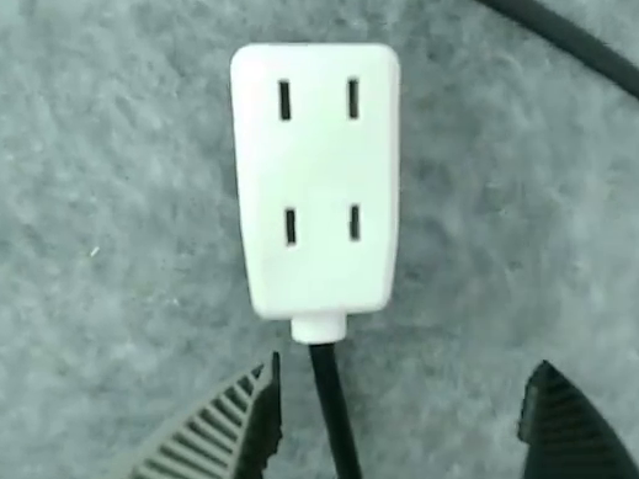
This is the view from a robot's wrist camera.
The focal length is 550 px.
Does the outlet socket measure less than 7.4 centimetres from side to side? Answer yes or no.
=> yes
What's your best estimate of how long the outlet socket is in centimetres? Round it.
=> around 6 centimetres
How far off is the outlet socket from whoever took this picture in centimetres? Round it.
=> around 10 centimetres
